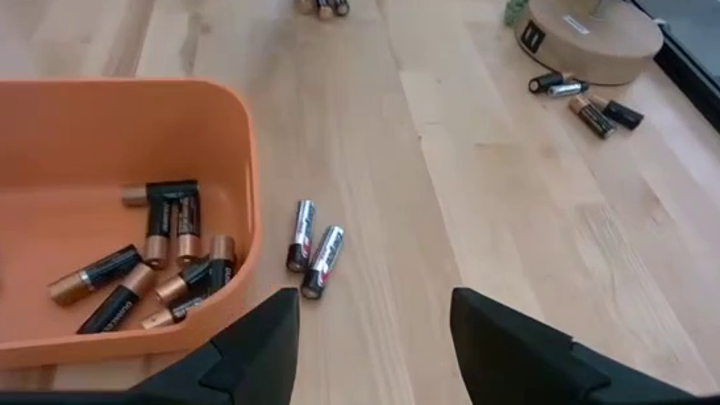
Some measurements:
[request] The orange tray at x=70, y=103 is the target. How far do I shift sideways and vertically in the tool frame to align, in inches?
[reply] left: 6.3, then up: 1.5
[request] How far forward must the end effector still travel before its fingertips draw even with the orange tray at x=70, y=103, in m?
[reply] 0.150
